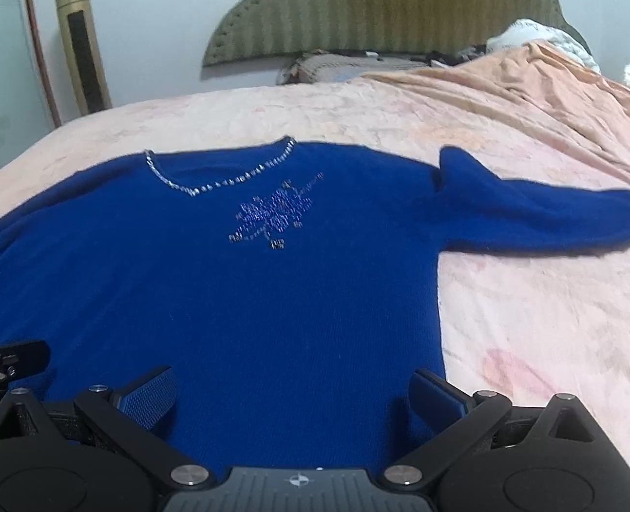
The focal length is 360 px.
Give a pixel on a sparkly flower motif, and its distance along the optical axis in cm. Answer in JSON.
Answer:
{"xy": [273, 216], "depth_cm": 27.5}

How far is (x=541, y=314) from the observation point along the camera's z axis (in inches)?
7.85

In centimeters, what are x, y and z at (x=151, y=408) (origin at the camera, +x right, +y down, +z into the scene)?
(-5.2, 4.8, 10.0)

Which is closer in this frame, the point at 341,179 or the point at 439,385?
the point at 439,385

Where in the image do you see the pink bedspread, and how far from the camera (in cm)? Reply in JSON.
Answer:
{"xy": [546, 309], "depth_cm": 20.3}

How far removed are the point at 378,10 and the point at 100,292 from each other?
154.7 centimetres

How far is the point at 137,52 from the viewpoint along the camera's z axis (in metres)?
1.228

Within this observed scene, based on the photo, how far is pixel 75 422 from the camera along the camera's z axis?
0.070 meters

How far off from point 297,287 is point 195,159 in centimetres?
25.0

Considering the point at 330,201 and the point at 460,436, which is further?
the point at 330,201

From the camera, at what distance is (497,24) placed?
132.2 cm

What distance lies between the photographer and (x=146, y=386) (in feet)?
0.321

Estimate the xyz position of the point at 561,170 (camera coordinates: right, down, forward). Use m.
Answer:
(0.302, -0.110, 0.362)

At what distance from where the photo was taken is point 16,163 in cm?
53.1

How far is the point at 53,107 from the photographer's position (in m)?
1.251

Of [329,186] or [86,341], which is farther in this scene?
[329,186]

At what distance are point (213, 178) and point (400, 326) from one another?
9.33 inches

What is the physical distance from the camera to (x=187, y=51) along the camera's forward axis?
1277mm

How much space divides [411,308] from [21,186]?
1.896 ft
